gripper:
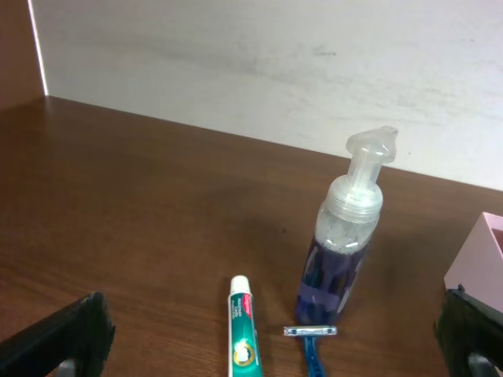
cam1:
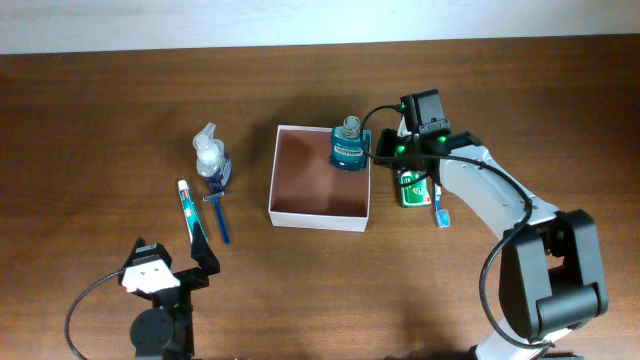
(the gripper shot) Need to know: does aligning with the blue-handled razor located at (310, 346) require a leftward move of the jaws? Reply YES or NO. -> NO
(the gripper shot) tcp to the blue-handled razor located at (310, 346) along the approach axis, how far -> Approximately 4.9 inches
